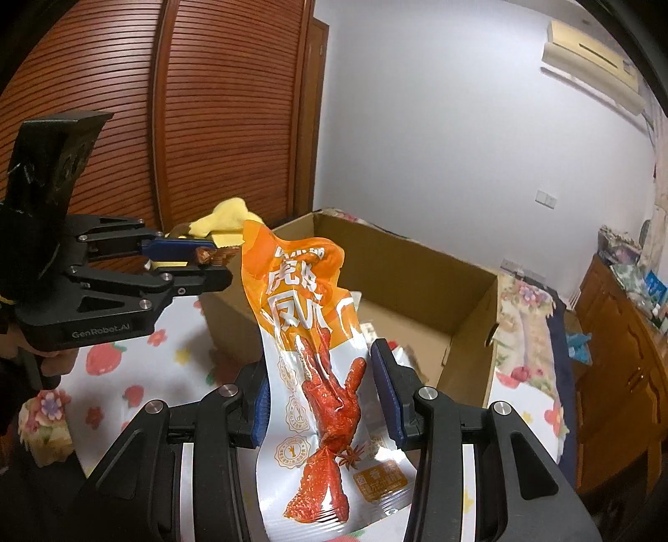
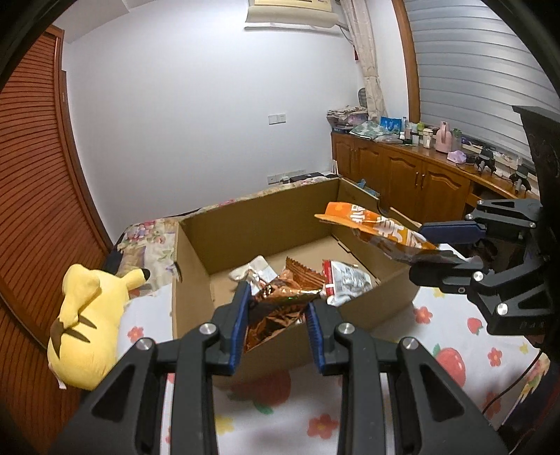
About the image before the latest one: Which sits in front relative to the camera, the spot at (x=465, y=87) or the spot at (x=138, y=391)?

The spot at (x=138, y=391) is closer.

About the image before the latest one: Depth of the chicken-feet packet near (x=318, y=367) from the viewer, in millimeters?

106 mm or so.

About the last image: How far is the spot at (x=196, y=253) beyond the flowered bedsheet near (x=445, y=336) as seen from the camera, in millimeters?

It's 138 mm deeper.

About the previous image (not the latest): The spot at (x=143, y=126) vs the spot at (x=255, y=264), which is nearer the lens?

The spot at (x=255, y=264) is closer.

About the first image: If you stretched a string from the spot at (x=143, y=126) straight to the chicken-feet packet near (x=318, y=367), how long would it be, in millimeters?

Looks like 930 mm.

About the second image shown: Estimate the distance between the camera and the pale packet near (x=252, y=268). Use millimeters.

Estimated at 364 mm.

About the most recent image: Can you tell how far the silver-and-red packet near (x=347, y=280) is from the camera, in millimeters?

Looks like 304 mm.

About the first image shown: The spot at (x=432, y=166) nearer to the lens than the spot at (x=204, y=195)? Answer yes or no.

No.

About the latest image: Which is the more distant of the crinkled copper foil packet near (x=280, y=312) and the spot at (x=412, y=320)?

The spot at (x=412, y=320) is farther.

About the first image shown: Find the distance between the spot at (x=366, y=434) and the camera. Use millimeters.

I'd say 92 mm.

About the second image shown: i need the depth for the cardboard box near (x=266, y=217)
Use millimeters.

380 mm.

